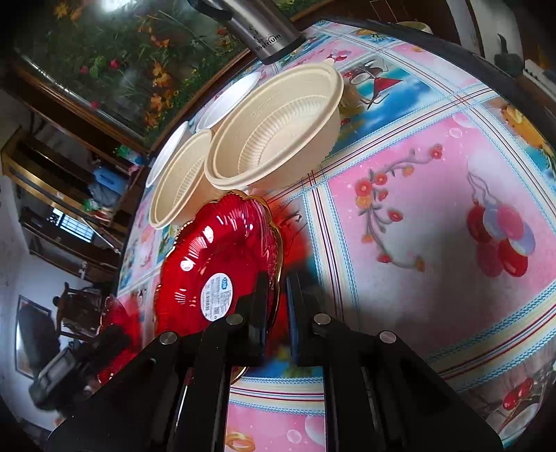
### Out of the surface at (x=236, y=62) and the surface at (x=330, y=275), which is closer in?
surface at (x=330, y=275)

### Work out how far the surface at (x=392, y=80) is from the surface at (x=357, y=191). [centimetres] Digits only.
13.1

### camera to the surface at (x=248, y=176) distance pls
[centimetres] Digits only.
13.8

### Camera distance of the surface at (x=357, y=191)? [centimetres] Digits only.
13.2

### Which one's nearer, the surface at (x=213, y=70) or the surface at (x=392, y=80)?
surface at (x=392, y=80)

